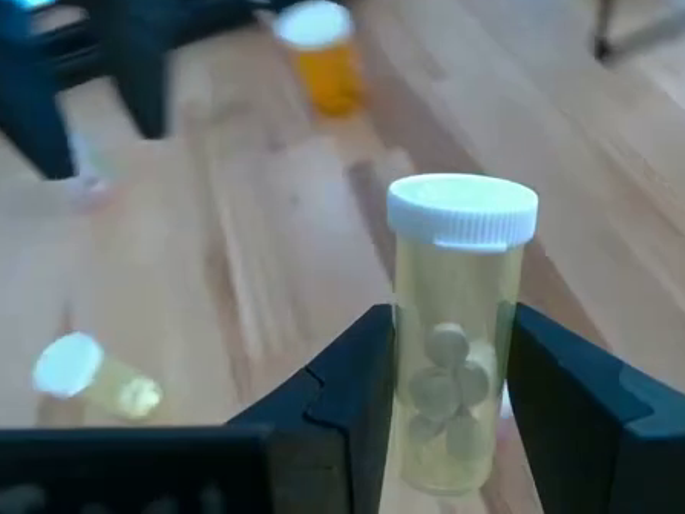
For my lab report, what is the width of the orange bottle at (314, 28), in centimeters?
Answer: 4.3 cm
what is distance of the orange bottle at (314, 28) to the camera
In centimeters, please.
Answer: 32.6 cm
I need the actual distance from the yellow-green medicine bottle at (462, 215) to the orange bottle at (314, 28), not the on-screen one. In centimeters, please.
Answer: 28.7 cm
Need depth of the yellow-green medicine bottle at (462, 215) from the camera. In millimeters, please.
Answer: 83 mm
